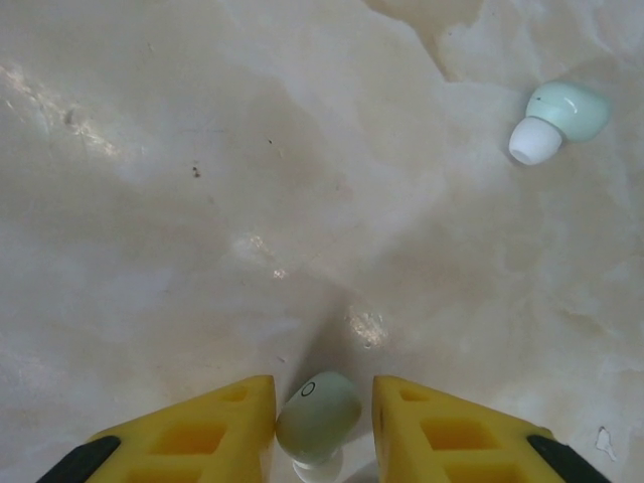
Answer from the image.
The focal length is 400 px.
the smooth pale green earbud located at (569, 111), width
=> 1.7 cm
Camera-to-smooth pale green earbud located at (569, 111) range?
(1) 9.9 cm
(2) 4.8 cm
(3) 43.2 cm
(4) 20.7 cm
=> 1
